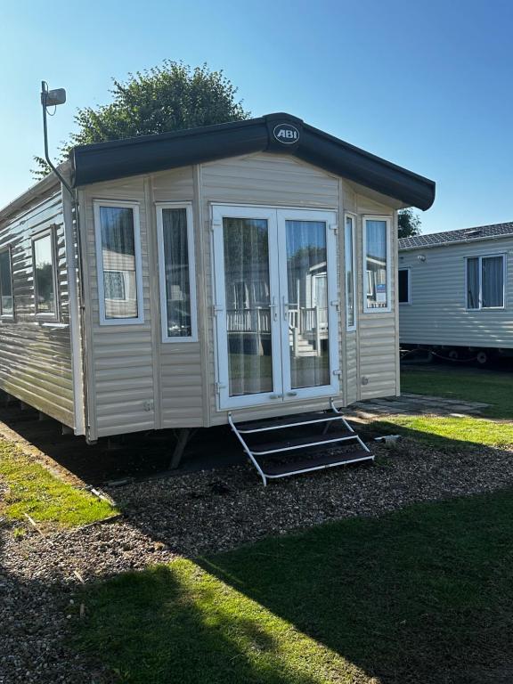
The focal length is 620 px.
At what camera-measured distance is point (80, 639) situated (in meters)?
3.00

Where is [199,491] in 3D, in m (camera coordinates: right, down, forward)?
(-0.48, 1.27, 5.30)

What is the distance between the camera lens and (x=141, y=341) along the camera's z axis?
18.6ft

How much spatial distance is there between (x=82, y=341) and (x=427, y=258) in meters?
12.3

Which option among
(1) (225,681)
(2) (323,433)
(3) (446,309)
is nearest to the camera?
(1) (225,681)

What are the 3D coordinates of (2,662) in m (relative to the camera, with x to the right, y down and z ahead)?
(-1.16, 1.46, 2.83)

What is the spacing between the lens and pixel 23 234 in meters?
7.31

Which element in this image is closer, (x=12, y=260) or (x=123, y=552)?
(x=123, y=552)

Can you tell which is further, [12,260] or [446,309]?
[446,309]

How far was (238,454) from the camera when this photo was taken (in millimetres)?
6523

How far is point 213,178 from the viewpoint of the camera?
576cm

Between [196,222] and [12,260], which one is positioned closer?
[196,222]

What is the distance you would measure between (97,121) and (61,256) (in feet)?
72.4

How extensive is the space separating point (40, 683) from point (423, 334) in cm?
1485

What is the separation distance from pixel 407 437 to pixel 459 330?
8855 mm

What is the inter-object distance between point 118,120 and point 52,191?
832 inches

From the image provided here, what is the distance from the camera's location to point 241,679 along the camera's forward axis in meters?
2.67

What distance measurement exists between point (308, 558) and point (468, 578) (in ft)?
3.11

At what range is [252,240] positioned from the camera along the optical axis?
6.00 m

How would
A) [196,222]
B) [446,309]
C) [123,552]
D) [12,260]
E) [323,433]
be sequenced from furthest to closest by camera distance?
1. [446,309]
2. [12,260]
3. [323,433]
4. [196,222]
5. [123,552]

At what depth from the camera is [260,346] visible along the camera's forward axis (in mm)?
6055

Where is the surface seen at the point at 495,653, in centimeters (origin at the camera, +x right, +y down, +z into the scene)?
(110, 143, 285)

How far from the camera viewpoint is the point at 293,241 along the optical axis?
20.3ft
